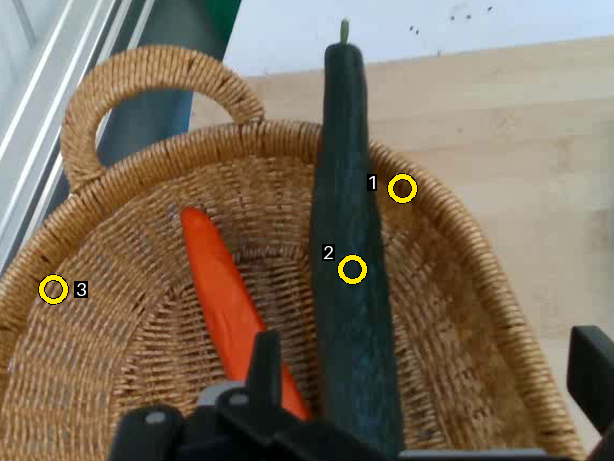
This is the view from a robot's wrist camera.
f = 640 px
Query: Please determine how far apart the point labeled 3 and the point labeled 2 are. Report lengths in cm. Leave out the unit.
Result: 16.7
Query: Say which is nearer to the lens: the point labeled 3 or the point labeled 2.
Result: point labeled 2
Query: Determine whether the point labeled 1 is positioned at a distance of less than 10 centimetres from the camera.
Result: nope
